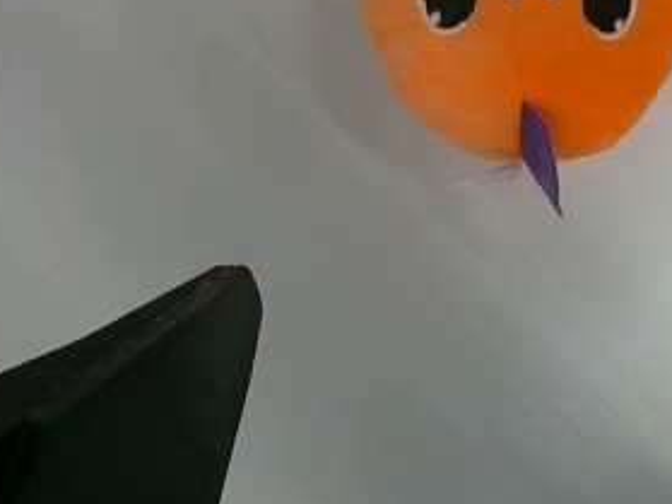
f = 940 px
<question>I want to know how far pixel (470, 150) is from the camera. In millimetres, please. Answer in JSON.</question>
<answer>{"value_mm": 325}</answer>
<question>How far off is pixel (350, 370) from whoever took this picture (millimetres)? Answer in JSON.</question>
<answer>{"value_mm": 410}</answer>
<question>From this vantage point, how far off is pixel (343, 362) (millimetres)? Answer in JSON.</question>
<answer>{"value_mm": 410}</answer>
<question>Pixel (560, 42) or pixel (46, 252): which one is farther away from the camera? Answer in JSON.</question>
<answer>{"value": "pixel (46, 252)"}</answer>
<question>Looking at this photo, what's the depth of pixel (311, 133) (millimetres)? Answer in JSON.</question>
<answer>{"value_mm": 403}</answer>
